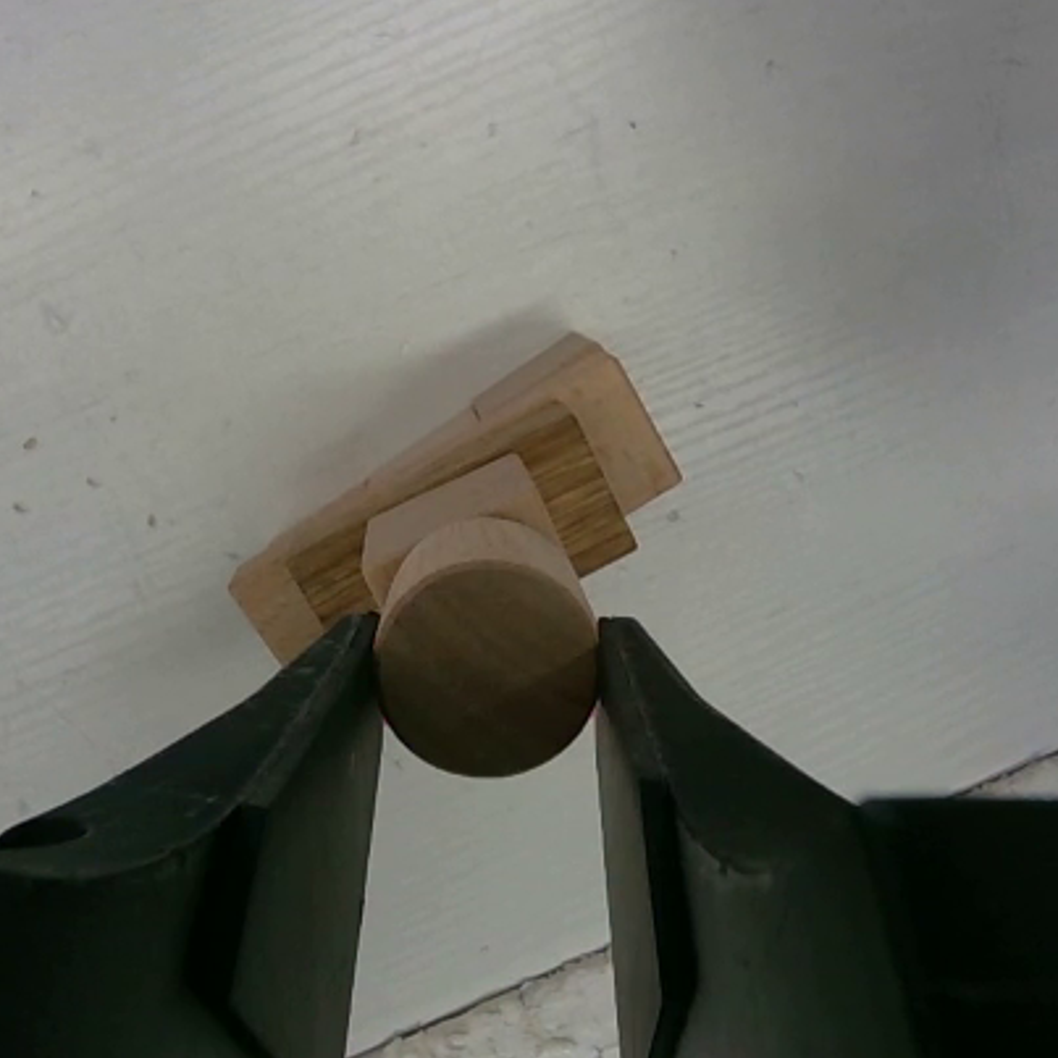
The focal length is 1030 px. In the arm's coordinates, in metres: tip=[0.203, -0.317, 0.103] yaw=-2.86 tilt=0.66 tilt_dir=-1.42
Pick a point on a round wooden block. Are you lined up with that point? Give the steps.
Round wooden block: pixel (486, 623)
Spot straight below the gripper: (480, 688)
Gap right in the image: about 0.001 m
Gap up in the image: about 0.013 m
Image right, in the arm's axes = (cos(yaw), sin(yaw)) = (cos(-2.86), sin(-2.86)) = (-0.961, -0.278)
Image up, in the arm's axes = (-sin(yaw), cos(yaw)) = (0.278, -0.961)
Move = gap right * image right + gap up * image up = 0.001 * (-0.961, -0.278) + 0.013 * (0.278, -0.961) = (0.003, -0.013) m
Target = tip + move = (0.203, -0.317) + (0.003, -0.013) = (0.206, -0.330) m
Distance to move = sqrt(0.003^2 + (-0.013)^2) = 0.013 m
Lined up (within 0.02 m)? 0.013 < 0.02, so yes
